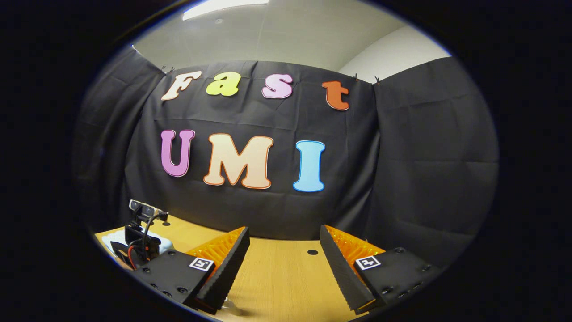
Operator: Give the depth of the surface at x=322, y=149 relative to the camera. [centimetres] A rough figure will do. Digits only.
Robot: 78
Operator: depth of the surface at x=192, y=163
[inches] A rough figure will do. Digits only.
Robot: 26
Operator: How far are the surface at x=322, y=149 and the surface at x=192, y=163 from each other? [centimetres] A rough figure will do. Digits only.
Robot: 74
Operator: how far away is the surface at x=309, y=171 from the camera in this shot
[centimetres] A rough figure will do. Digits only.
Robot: 75
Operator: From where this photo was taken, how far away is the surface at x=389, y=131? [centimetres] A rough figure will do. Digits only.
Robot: 76
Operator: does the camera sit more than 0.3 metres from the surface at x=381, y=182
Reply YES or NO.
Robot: YES
